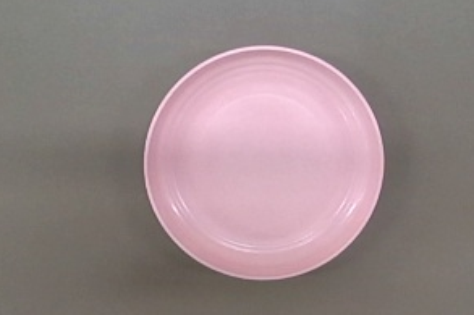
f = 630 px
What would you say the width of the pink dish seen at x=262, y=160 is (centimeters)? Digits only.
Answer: 19.8
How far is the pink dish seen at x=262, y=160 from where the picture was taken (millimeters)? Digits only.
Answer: 536
